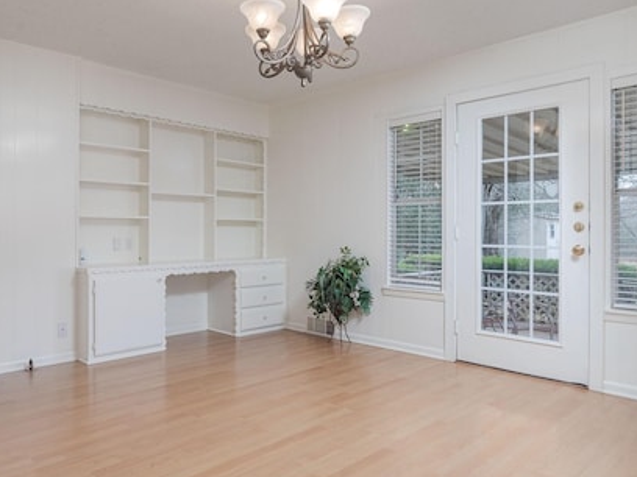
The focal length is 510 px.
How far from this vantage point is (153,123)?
510cm

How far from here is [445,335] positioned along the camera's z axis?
4.55m

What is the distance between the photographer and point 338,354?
15.4ft

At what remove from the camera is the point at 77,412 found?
310 centimetres

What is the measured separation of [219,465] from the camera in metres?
2.46

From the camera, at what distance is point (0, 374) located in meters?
3.85

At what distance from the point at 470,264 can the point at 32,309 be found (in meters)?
3.69

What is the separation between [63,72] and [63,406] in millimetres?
2787

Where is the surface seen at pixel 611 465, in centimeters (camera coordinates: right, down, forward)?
(139, 108, 258)

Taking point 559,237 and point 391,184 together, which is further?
point 391,184

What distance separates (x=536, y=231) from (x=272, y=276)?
9.20 feet

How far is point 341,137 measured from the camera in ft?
17.5

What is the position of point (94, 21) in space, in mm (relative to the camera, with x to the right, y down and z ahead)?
(-1626, -1578, 3550)

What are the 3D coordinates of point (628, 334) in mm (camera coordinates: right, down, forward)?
(2080, 645, 3638)

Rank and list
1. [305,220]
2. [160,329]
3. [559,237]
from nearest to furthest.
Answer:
[559,237] → [160,329] → [305,220]

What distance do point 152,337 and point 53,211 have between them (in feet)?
4.69

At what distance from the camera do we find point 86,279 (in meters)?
4.28

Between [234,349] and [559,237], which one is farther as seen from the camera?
[234,349]

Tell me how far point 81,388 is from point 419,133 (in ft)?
11.6

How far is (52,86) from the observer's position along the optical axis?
4183 millimetres

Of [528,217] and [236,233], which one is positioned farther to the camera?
[236,233]

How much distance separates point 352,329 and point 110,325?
7.66ft

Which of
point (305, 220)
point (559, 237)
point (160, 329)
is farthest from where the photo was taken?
point (305, 220)
